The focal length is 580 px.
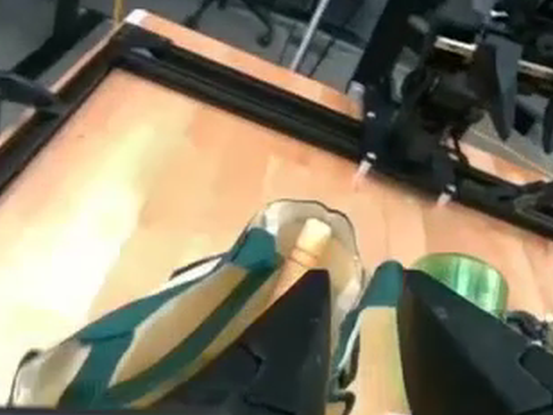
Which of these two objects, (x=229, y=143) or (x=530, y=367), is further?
(x=229, y=143)

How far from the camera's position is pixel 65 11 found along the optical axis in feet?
7.211

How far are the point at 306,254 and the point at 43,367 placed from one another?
0.482 ft

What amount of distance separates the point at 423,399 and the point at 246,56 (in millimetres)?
770

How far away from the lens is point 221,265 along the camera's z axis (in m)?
0.296

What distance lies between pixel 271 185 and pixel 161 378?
14.65 inches

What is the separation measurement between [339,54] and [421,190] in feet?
7.894

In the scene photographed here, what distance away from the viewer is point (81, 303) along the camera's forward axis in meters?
0.412

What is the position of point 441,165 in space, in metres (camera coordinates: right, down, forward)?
(0.205, -0.053, 0.709)

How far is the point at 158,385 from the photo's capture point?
24.1cm

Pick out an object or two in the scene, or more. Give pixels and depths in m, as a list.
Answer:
- pale wooden handle (308, 238): 0.325 m

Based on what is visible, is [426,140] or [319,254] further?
[426,140]

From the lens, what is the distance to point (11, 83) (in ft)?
1.689

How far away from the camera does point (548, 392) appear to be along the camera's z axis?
2.40 inches

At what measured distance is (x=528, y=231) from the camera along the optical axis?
728 millimetres

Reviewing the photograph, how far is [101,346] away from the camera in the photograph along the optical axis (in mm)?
233

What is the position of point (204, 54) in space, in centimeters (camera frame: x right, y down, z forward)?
(-9.4, -20.3, 77.0)

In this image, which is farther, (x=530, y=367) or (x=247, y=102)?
(x=247, y=102)
